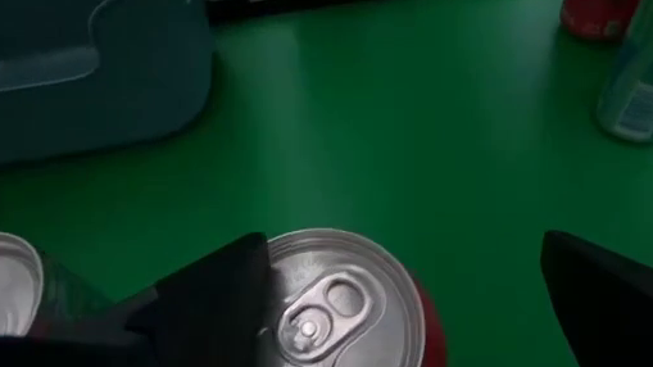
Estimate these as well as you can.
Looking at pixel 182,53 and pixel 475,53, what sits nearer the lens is pixel 182,53.
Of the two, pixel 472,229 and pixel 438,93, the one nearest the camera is pixel 472,229.
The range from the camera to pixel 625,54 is 9 inches.
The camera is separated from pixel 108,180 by 13 inches.
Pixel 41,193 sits 13 inches from the camera.
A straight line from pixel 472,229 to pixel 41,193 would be 12 inches long.
